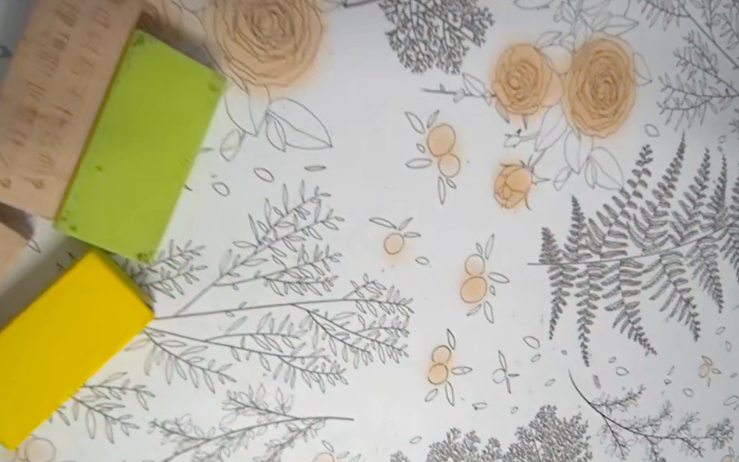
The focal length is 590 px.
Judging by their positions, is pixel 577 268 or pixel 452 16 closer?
pixel 452 16

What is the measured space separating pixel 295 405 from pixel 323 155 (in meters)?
0.090

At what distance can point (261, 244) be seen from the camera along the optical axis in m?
0.213

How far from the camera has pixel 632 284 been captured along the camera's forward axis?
0.927 feet

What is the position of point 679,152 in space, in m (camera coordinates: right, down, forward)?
(0.146, -0.034, 0.281)

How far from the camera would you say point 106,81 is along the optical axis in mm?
176

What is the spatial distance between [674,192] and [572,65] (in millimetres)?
84

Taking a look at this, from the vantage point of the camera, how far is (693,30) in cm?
27.2

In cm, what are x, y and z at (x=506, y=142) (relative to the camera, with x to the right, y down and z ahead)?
(5.6, -3.3, 24.3)

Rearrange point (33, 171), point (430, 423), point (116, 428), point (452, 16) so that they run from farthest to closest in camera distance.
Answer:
point (430, 423)
point (452, 16)
point (116, 428)
point (33, 171)

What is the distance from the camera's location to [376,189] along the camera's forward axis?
0.226 metres

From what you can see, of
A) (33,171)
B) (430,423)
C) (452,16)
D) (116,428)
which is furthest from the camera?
(430,423)

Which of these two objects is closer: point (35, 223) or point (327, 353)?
point (35, 223)

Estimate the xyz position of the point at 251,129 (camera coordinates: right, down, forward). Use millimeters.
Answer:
(-40, -32, 206)

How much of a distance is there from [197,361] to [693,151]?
0.241 m

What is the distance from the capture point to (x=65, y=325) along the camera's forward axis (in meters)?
0.182

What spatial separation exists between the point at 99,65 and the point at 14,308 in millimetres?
78

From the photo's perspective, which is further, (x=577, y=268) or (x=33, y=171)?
(x=577, y=268)

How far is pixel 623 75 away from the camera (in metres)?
0.260

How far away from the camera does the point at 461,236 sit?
0.797ft

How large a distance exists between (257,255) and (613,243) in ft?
0.538

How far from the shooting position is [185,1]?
0.630 feet

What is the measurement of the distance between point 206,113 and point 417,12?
0.086 meters
